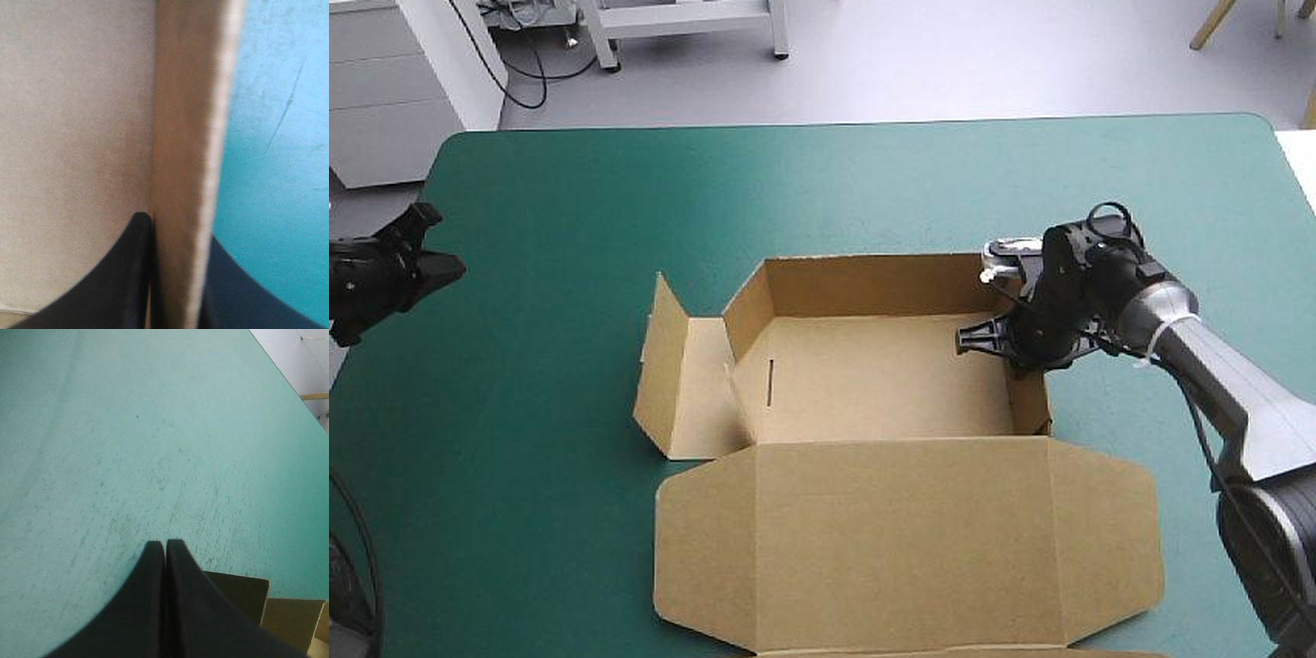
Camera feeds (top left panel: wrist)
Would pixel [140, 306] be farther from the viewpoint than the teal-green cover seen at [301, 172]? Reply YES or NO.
NO.
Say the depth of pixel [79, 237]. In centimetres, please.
Roughly 17.0 centimetres.
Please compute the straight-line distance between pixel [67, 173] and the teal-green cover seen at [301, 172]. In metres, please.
Roughly 0.109 metres.
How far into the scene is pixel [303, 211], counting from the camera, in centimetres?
Roughly 16.4 centimetres.
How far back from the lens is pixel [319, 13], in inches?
Roughly 5.5 inches.
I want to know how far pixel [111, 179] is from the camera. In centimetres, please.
Roughly 16.0 centimetres.
